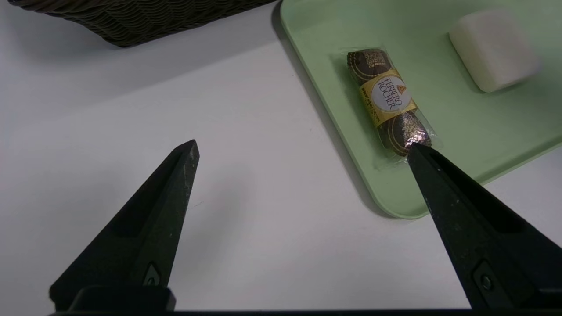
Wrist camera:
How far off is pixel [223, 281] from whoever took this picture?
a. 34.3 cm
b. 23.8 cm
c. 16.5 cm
b.
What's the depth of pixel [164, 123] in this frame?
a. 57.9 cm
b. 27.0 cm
b.
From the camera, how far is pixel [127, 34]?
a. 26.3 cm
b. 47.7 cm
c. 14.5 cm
a.
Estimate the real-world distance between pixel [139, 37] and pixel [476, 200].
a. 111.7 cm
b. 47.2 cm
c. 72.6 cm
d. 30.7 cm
d.
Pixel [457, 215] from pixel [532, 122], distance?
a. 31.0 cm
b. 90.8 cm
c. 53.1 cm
a.
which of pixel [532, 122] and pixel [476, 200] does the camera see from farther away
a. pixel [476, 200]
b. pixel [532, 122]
b.
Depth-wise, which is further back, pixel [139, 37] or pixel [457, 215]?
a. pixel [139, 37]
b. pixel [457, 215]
a.
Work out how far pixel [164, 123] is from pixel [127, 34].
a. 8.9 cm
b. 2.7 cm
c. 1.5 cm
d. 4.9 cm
a.
